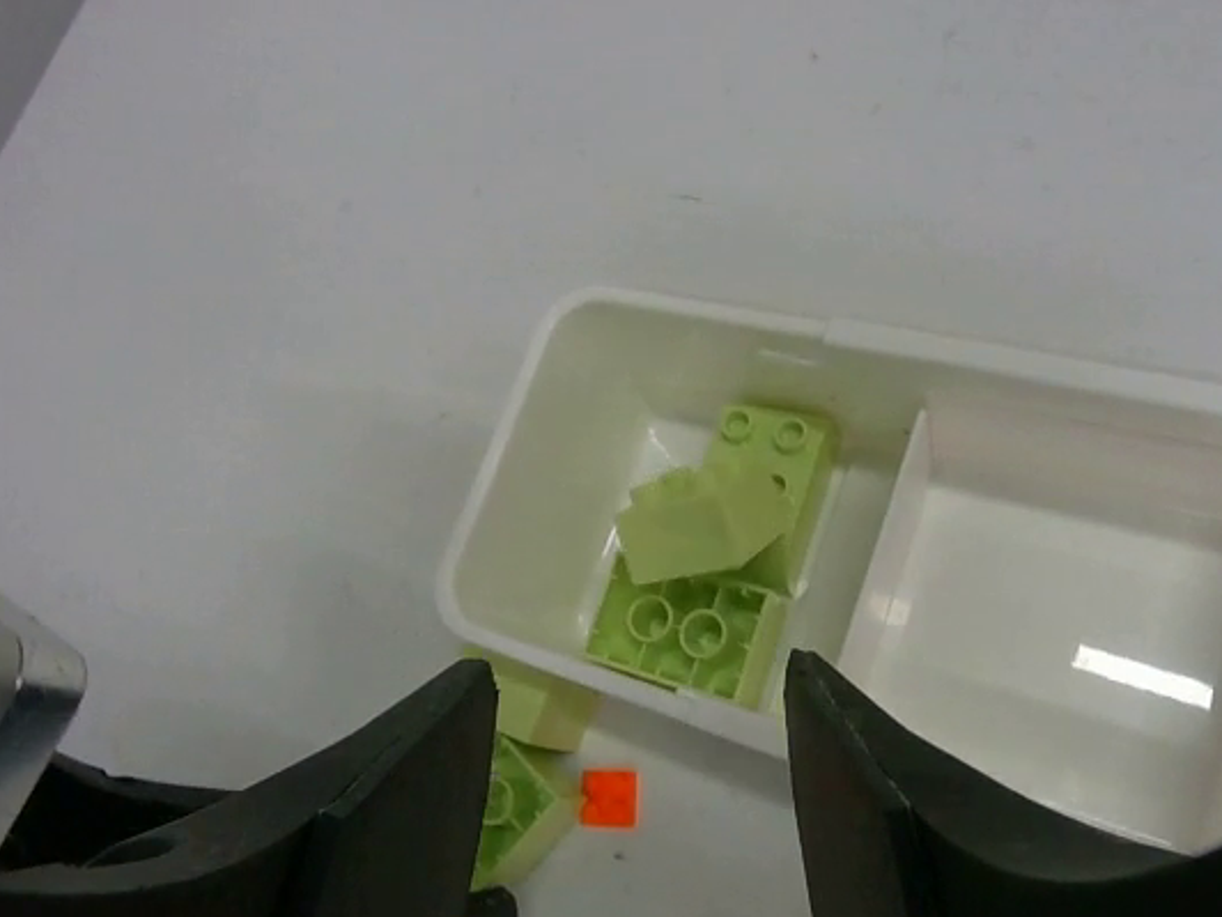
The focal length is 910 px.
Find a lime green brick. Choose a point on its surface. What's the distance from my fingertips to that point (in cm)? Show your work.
Where the fingertips would meet: at (638, 675), depth ~ 14.9 cm
Lime green brick: at (531, 814), depth ~ 25.0 cm
Ahead = object depth - fingertip depth = 25.0 - 14.9 = 10.1 cm
Right of the fingertips ~ -3.3 cm
Down from the fingertips ~ 5.2 cm
Straight-line distance = sqrt(ahead**2 + right**2 + down**2) = sqrt(10.1**2 + (-3.3)**2 + 5.2**2) = 11.8 cm
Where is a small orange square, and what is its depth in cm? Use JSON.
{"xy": [607, 787], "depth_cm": 26.2}
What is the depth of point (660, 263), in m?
0.308
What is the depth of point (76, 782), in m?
0.194
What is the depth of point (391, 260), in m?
0.351
